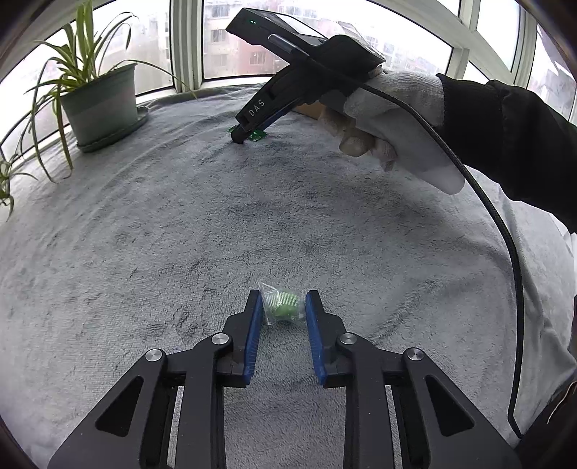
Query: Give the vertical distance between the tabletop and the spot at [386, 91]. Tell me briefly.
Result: Its height is 9.7 centimetres.
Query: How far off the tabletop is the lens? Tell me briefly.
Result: The camera is at 12.2 centimetres.
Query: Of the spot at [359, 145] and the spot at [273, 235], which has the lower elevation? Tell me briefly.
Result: It's the spot at [273, 235].
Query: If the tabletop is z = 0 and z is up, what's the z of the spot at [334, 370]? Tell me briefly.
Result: It's 4.5 centimetres up.
